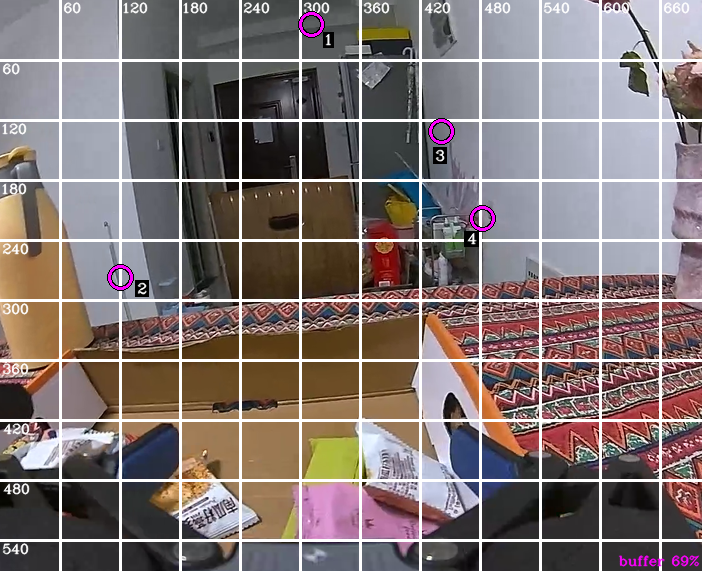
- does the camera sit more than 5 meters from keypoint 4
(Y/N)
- N
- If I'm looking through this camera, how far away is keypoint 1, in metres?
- I'd say 3.9 meters.
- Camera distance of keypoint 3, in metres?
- I'd say 2.5 meters.
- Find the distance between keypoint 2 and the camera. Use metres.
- Somewhere near 2.6 meters.
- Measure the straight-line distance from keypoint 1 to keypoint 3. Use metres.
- Around 2.6 meters.
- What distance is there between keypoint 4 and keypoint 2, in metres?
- The distance is about 2.3 meters.
